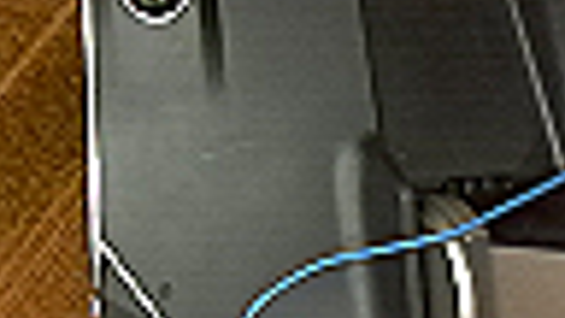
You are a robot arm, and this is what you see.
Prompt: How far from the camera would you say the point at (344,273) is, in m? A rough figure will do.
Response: Approx. 0.41 m.

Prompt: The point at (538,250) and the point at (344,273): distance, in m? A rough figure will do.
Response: Approx. 0.14 m.

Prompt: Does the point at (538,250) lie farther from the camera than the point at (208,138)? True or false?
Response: False.

